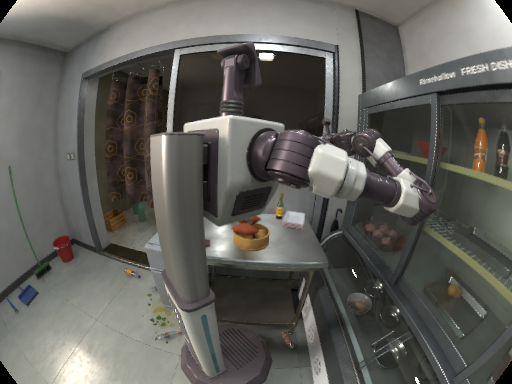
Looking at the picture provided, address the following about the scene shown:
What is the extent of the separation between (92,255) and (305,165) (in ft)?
8.767

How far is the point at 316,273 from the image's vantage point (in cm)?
112.4

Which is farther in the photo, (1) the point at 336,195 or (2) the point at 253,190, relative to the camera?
(2) the point at 253,190

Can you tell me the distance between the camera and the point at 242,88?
0.462 metres

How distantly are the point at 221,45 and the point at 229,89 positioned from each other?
1090 mm

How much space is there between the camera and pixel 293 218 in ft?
4.138

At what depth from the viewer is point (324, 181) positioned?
0.322m

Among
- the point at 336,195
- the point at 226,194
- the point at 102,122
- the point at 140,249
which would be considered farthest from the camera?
the point at 102,122

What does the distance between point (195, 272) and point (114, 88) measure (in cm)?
217.8

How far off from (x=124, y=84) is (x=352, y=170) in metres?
2.372

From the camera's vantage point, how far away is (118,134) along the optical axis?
162.4cm

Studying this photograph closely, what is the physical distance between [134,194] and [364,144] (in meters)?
2.081

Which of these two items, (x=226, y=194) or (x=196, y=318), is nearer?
(x=226, y=194)

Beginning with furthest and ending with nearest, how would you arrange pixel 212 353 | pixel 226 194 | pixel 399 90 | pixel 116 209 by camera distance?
pixel 116 209, pixel 399 90, pixel 212 353, pixel 226 194

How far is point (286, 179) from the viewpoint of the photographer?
0.338 m

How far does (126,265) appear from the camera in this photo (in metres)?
1.635

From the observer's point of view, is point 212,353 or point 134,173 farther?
point 134,173

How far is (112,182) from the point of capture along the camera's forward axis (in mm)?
1687

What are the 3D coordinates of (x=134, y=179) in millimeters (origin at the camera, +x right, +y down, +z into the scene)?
(-1312, -135, 1694)

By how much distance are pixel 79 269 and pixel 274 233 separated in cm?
226.7

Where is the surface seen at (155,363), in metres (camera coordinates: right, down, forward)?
(-0.675, 1.152, 0.719)

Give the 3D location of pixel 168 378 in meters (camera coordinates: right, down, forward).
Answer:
(-0.555, 1.182, 0.639)

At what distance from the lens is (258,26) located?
3.323ft
